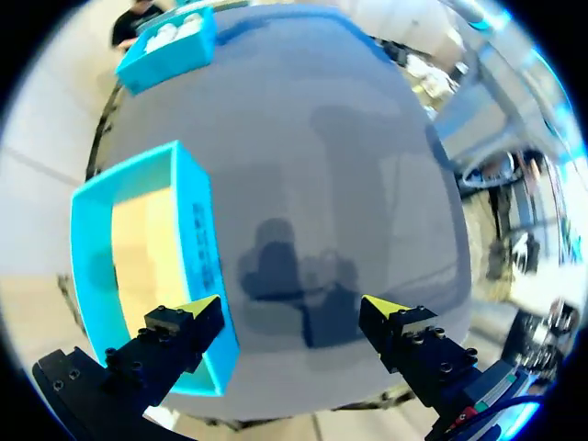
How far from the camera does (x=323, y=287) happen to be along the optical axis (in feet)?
1.148

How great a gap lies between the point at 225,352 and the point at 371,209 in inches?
14.97

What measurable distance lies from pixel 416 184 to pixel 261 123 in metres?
0.389

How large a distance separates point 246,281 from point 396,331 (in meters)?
0.309

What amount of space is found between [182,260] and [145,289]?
23.6 cm

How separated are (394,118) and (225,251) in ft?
1.727

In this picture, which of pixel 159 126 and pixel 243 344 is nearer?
pixel 243 344

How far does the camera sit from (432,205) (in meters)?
0.390

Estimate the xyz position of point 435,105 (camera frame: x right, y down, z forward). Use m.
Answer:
(1.621, -1.352, 1.418)

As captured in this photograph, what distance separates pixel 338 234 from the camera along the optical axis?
1.195ft

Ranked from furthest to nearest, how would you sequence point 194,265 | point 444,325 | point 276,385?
point 444,325, point 276,385, point 194,265

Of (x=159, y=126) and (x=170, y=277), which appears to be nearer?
(x=170, y=277)

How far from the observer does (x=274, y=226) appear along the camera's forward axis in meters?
0.358

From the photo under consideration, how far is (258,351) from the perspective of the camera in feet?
1.065

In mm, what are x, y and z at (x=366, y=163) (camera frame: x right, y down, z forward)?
(161, -135, 388)

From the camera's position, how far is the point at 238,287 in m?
0.339

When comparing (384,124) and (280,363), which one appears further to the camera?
(384,124)

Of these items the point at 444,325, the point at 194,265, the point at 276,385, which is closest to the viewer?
the point at 194,265

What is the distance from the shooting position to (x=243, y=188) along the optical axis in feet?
1.189

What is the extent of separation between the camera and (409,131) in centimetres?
41.3

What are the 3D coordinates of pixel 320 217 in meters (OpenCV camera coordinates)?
(0.053, -0.015, 0.366)

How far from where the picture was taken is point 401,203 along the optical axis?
1.257 ft

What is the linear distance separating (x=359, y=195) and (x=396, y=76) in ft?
1.652
